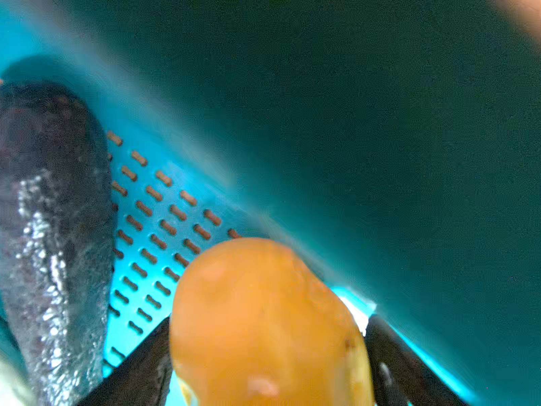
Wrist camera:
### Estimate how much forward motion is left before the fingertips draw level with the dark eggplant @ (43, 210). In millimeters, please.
9mm

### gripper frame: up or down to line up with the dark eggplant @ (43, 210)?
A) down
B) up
B) up

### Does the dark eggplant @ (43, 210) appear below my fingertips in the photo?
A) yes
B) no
B) no

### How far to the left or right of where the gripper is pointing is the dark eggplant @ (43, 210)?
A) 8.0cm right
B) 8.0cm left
B) 8.0cm left

